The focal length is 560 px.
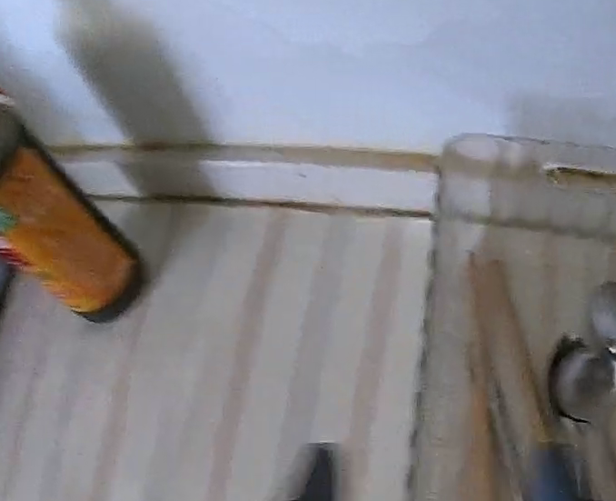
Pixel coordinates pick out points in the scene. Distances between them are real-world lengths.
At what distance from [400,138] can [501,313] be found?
0.390ft

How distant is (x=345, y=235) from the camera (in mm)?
362

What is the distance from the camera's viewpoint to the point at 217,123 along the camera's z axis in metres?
0.345

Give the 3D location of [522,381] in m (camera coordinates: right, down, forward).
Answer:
(0.119, 0.073, 0.290)

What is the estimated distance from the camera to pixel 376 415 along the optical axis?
302 millimetres

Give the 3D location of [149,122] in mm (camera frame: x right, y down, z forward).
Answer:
(-109, -86, 360)

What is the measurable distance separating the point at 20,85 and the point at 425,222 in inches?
11.75

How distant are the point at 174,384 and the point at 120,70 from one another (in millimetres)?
193

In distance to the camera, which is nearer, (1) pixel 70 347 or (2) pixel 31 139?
(2) pixel 31 139

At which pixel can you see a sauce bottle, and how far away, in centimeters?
(37,221), 27.5 centimeters

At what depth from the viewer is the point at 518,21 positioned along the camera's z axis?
214 millimetres

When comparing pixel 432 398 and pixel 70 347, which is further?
pixel 70 347

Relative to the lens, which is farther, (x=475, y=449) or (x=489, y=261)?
(x=489, y=261)

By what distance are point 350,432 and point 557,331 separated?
134mm

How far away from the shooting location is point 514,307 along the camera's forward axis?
31.3 centimetres

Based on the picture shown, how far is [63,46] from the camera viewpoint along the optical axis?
0.299 m

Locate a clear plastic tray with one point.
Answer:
(419, 438)

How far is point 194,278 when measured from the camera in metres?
0.373

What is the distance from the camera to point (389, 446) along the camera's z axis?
29.1 centimetres
